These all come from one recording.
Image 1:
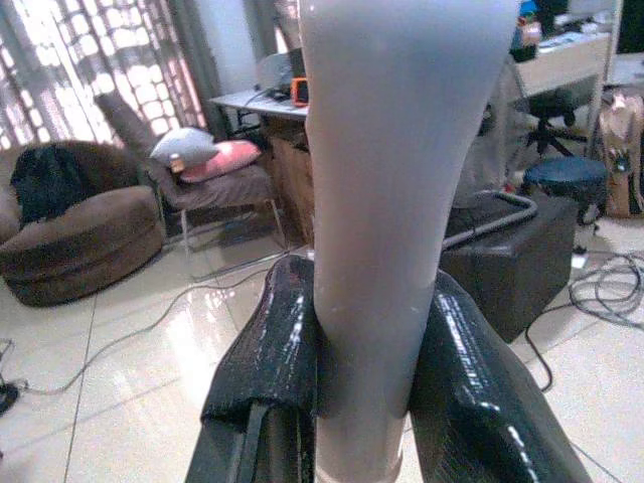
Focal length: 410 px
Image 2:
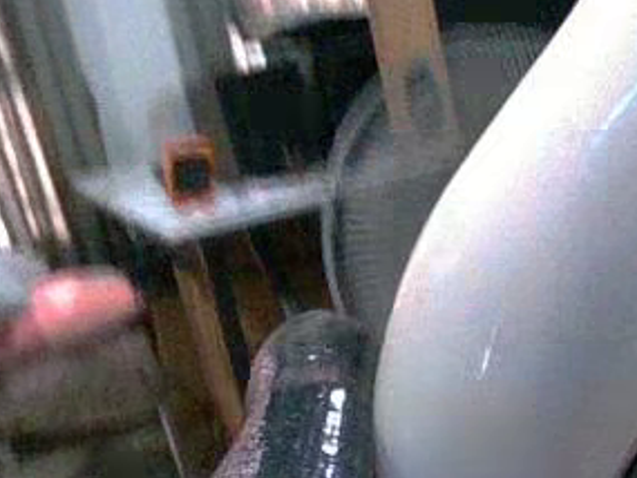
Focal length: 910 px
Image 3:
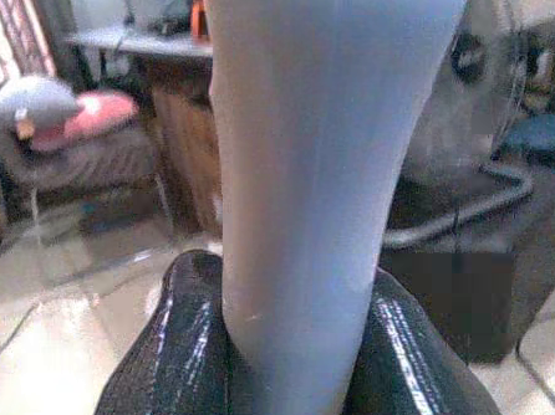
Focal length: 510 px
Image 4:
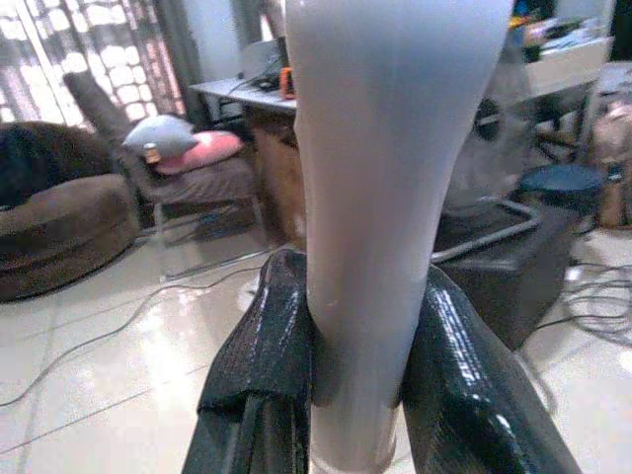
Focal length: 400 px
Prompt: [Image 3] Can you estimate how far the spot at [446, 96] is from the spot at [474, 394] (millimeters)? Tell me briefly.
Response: Looks like 878 millimetres.

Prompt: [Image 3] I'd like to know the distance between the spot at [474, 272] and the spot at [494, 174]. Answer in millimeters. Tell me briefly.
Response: The distance is about 275 millimetres.

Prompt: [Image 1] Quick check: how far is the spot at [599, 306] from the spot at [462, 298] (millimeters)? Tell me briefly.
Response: Around 1266 millimetres, point to point.

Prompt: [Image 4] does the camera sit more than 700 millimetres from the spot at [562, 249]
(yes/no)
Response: yes

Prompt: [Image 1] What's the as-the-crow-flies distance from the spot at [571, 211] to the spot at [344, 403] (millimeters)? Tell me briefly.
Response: Estimated: 1227 millimetres.

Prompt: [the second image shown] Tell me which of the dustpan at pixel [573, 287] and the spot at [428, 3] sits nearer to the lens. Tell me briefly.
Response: I'd say the dustpan at pixel [573, 287].

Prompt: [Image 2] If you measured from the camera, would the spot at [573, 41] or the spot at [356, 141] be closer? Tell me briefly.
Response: It looks like the spot at [573, 41] is nearer.

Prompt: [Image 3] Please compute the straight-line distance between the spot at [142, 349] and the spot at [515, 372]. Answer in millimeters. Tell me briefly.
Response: Approximately 1071 millimetres.

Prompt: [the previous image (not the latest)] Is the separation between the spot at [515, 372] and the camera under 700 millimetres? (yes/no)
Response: no

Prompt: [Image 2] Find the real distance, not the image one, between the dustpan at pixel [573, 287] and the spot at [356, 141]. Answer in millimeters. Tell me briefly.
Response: ~789 millimetres

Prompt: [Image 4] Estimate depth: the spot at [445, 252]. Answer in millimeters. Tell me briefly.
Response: The spot at [445, 252] sits about 921 millimetres away.

